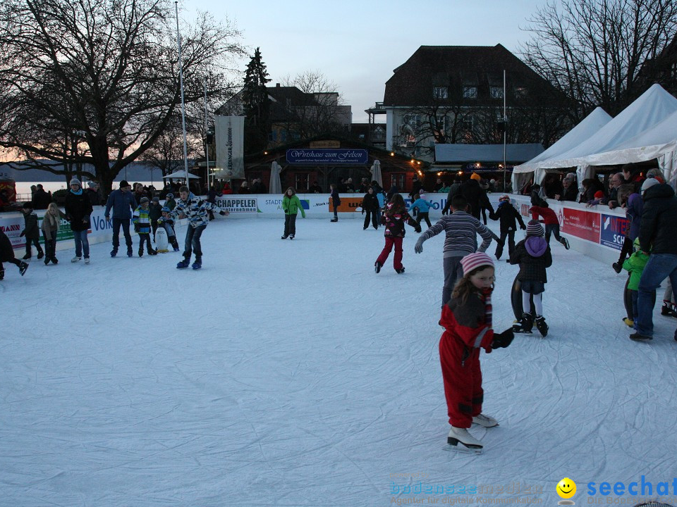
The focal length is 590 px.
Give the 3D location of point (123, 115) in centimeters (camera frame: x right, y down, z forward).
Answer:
(-877, -566, 2428)

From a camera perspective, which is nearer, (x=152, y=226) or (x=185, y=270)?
(x=185, y=270)

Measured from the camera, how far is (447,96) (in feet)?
159

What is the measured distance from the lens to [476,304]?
10.8ft

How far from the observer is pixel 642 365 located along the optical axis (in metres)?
4.93

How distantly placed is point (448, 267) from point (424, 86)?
45.7 metres

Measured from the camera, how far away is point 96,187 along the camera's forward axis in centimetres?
1430

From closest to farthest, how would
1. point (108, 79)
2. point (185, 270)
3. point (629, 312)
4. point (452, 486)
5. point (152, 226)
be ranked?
point (452, 486), point (629, 312), point (185, 270), point (152, 226), point (108, 79)

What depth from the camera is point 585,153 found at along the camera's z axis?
1485 centimetres

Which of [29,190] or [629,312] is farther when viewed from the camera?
[29,190]

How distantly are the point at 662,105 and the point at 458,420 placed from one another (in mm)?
13778

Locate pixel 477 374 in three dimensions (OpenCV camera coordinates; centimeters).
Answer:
(81, 71, 349)

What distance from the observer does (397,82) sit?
53.7m

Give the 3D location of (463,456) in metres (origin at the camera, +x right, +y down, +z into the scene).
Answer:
(0.70, 1.14, 3.32)

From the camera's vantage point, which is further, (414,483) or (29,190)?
(29,190)

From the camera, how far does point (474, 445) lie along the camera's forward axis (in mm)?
3362

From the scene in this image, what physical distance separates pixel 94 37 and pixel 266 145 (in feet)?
99.8

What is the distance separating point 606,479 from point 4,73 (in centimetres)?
2470

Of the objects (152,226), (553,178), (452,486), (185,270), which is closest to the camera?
(452,486)

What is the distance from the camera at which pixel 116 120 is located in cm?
2449

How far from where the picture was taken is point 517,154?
31.6 meters

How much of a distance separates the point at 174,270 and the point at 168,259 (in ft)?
5.62

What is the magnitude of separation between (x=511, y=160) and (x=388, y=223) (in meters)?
24.0
